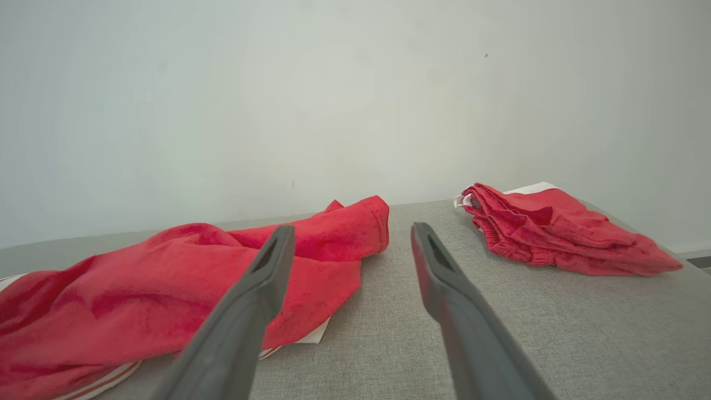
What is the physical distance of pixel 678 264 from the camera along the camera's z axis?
0.784 ft

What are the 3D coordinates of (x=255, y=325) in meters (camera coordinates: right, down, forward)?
(-0.025, 0.032, 0.072)

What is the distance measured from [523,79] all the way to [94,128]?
0.81 m

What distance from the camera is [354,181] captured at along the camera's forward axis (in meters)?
0.60

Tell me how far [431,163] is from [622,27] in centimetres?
39.7

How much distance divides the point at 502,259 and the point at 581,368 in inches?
4.78

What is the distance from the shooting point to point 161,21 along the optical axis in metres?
0.51

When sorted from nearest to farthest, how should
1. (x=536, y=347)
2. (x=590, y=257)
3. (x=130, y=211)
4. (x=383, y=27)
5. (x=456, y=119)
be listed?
(x=536, y=347)
(x=590, y=257)
(x=383, y=27)
(x=456, y=119)
(x=130, y=211)

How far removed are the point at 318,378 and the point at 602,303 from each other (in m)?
0.24

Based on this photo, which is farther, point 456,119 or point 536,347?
point 456,119

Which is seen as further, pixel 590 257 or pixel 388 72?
pixel 388 72

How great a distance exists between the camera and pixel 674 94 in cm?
52.2

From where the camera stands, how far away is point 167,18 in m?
0.50

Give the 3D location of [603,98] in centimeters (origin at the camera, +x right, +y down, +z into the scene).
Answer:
(46.1, -19.0, 53.1)

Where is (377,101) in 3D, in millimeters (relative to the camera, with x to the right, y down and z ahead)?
(41, -179, 543)

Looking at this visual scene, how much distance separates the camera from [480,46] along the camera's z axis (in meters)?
0.51

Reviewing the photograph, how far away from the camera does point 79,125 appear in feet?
1.86

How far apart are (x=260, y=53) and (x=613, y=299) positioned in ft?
1.92

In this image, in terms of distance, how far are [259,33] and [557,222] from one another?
1.710ft

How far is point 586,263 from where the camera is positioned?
254 millimetres

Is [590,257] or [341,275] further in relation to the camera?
[590,257]

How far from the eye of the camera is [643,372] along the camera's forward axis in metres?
0.17

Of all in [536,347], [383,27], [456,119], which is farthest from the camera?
[456,119]
